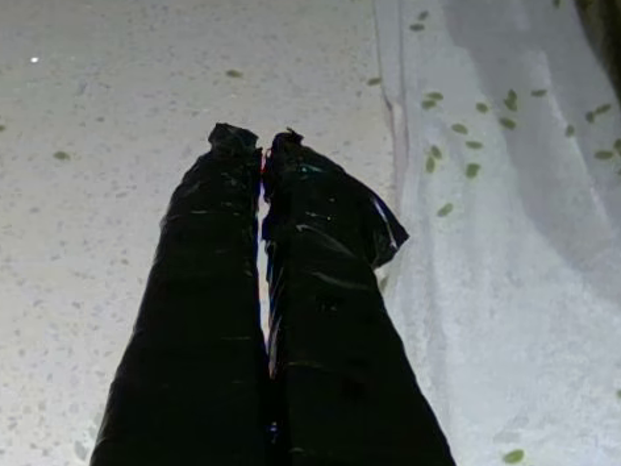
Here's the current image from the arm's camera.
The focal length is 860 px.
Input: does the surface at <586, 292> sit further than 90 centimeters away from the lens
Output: No.
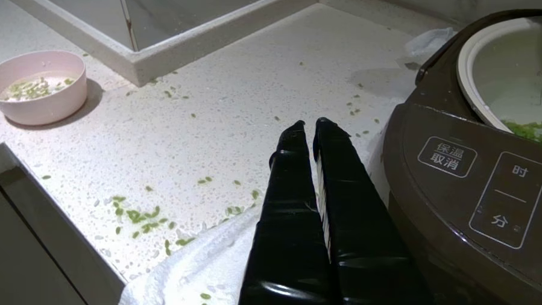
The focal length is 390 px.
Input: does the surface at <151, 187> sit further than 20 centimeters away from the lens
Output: Yes.
